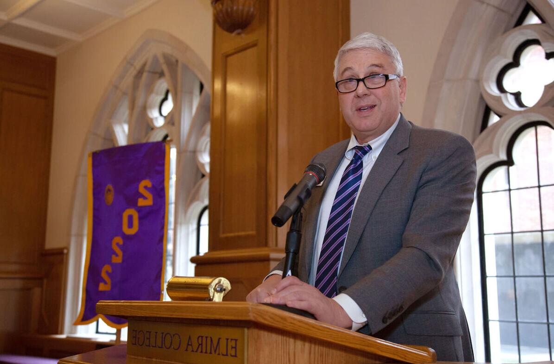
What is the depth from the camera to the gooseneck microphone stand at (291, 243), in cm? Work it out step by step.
Edge pixels: (296, 212), (289, 276)
Actual size parallel to the image plane: about 15.9 cm
Size in pixels = sqrt((296 - 289)^2 + (276 - 212)^2) = 64 px
Focal length: about 610 px
Distance = focal length * actual size / size in pixels = 610 * 15.9 / 64 = 151.5 cm
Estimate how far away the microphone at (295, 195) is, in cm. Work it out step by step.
Edge pixels: (322, 164), (274, 226)
Actual size parallel to the image plane: about 18.4 cm
Size in pixels = sqrt((322 - 274)^2 + (226 - 164)^2) = 78 px
Distance = focal length * actual size / size in pixels = 610 * 18.4 / 78 = 143.9 cm
